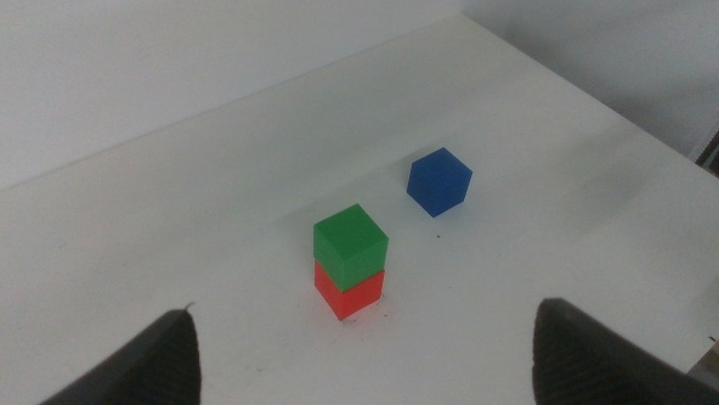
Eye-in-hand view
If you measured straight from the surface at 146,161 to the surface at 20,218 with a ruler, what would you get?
15.2 centimeters.

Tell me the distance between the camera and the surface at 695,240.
62.2 centimeters.

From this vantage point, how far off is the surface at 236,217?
63.2 centimeters.

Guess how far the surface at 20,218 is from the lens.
62.4 centimeters.

